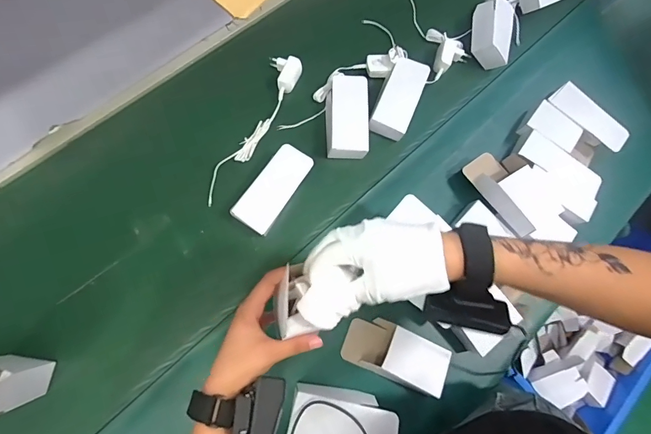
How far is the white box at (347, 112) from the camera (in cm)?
68.9
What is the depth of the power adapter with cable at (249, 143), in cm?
67.6
